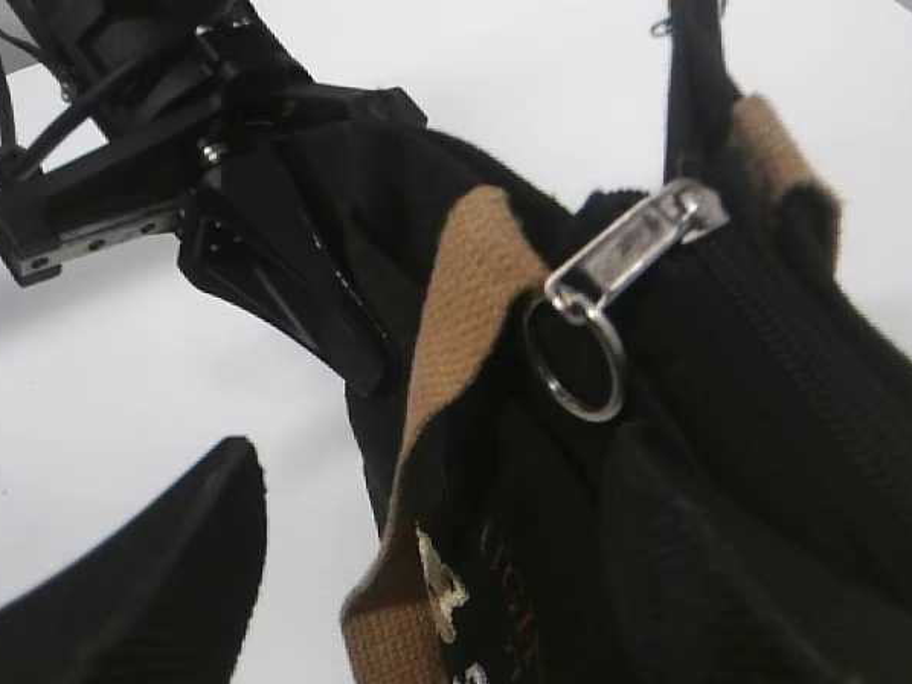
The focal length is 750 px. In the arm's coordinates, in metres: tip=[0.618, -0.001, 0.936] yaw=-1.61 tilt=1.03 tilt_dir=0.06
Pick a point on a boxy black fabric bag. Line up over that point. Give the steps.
Boxy black fabric bag: pixel (533, 611)
Spot straight below the gripper: (478, 607)
Gap right in the image ≈ 0.012 m
Gap up in the image ≈ -0.006 m
Image right, in the arm's axes = (cos(yaw), sin(yaw)) = (cos(-1.61), sin(-1.61)) = (-0.039, -0.999)
Image up, in the arm's axes = (-sin(yaw), cos(yaw)) = (0.999, -0.039)
Move = gap right × image right + gap up × image up = 0.012 × (-0.039, -0.999) + (-0.006) × (0.999, -0.039) = (-0.006, -0.012) m
Goal = tip + move = (0.618, -0.001) + (-0.006, -0.012) = (0.612, -0.013) m
Length of the move = √((-0.006)² + (-0.012)²) = 0.013 m
Lined up before the move (within 0.02 m)? 0.013 < 0.02, so yes
